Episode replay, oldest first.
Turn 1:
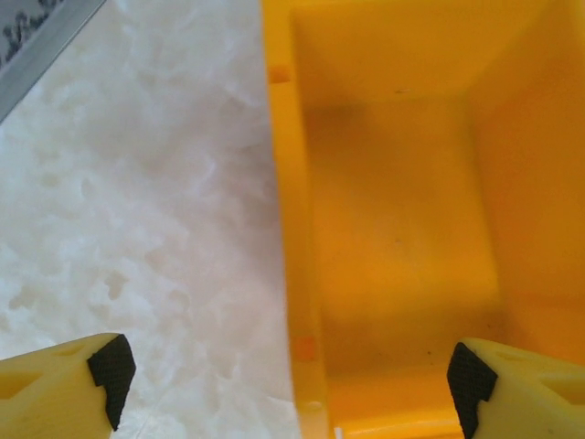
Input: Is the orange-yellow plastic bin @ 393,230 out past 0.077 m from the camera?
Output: Yep
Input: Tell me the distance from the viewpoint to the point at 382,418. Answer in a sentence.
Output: The z-distance from the camera to the point at 382,418 is 0.137 m.
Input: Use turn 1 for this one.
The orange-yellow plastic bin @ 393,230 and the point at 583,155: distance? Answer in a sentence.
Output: The straight-line distance between the orange-yellow plastic bin @ 393,230 and the point at 583,155 is 0.085 m.
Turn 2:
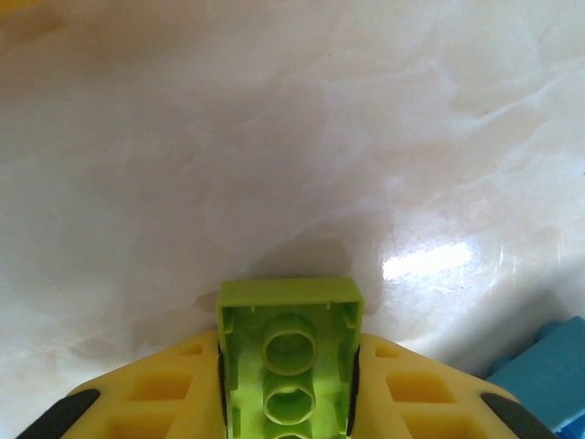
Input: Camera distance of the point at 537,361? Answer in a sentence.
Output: The camera is separated from the point at 537,361 by 0.093 m.
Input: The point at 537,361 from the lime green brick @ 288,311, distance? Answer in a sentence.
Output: The vector from the point at 537,361 to the lime green brick @ 288,311 has a length of 0.068 m.
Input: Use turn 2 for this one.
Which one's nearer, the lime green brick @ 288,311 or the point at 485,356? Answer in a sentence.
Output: Checking the lime green brick @ 288,311 against the point at 485,356, the one with less depth is the lime green brick @ 288,311.
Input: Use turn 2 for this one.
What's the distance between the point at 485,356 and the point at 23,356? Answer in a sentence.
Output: The actual distance between the point at 485,356 and the point at 23,356 is close to 0.127 m.
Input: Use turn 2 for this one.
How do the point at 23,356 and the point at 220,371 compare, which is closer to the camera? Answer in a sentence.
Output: Looking at the point at 23,356 and the point at 220,371, what sits nearer the lens is the point at 220,371.
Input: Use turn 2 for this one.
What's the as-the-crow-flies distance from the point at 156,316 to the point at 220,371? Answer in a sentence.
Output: The segment joining the point at 156,316 and the point at 220,371 has a length of 0.030 m.
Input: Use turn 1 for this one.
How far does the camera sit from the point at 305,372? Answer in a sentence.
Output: The point at 305,372 sits 0.105 m from the camera.
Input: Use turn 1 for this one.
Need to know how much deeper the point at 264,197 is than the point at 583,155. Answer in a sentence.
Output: The range offset of the point at 264,197 beyond the point at 583,155 is 0.069 m.
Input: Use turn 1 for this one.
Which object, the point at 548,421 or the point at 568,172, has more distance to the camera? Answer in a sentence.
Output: Of the point at 548,421 and the point at 568,172, the one sitting further away is the point at 568,172.
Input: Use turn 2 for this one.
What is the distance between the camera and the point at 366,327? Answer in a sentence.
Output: The point at 366,327 is at a depth of 0.097 m.
